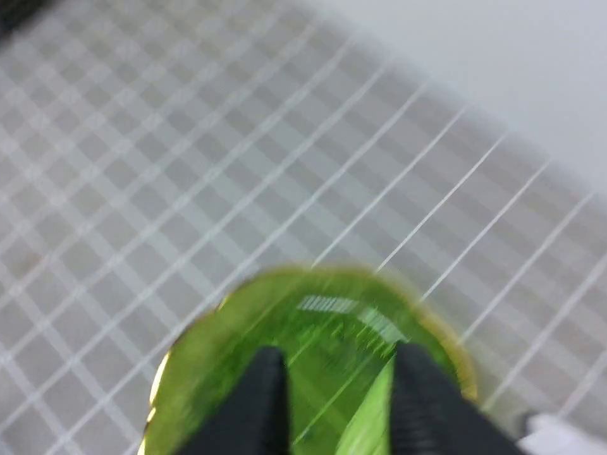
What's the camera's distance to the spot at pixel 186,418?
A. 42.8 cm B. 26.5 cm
A. 42.8 cm
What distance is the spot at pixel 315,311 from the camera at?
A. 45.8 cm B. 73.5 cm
A. 45.8 cm
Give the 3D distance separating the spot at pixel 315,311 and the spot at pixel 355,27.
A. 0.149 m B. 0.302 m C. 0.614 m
B. 0.302 m
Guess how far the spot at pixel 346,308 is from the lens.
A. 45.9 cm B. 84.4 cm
A. 45.9 cm
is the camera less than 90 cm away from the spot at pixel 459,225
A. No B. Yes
B. Yes
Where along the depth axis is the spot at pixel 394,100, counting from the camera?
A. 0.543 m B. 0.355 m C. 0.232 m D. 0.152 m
A. 0.543 m
